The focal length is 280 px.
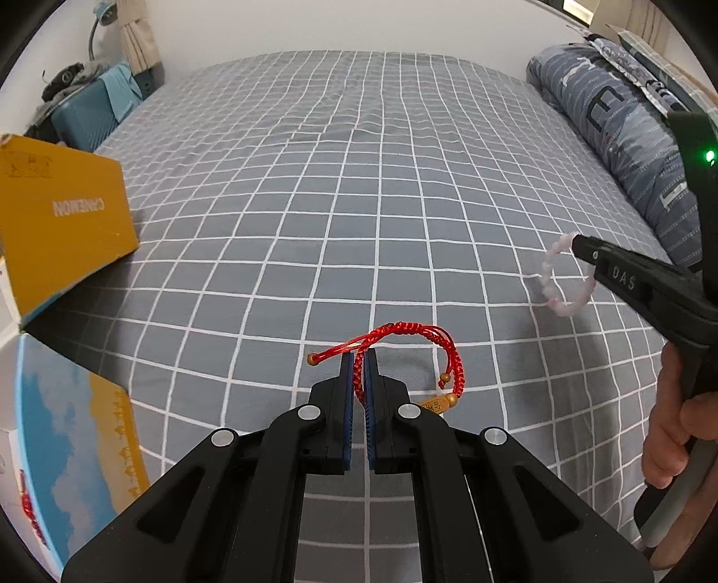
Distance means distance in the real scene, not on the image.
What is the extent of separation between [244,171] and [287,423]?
1.225 feet

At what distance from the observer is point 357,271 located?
24.0 centimetres

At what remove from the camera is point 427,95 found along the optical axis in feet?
1.750

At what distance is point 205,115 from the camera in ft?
1.599

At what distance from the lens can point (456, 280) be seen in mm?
238

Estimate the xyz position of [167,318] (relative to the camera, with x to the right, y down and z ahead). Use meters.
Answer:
(-0.169, 0.021, 0.203)

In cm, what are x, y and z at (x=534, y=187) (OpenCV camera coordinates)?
(28.3, -17.2, 35.3)

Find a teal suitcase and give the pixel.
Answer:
[85,121]

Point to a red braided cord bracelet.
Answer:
(451, 354)

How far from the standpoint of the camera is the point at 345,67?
0.601 meters

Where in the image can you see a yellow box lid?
[58,215]

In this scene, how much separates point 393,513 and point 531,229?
331 mm

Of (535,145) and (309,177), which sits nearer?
(309,177)

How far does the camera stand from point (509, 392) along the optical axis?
0.583ft

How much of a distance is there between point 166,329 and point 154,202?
0.240 metres

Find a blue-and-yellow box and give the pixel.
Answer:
(76, 440)

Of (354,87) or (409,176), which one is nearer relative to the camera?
(409,176)

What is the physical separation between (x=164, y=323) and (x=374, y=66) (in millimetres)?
842

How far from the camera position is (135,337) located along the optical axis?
0.190 metres

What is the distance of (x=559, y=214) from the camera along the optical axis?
1.042 feet

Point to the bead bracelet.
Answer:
(549, 287)

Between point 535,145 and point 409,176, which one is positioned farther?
point 535,145
